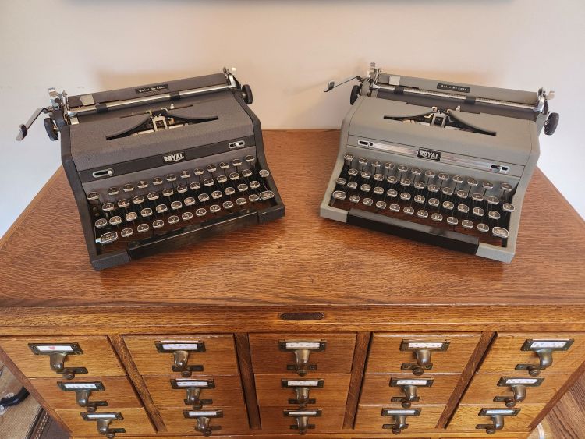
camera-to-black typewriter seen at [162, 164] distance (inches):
28
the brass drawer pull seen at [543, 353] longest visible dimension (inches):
3
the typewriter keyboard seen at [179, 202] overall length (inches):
10
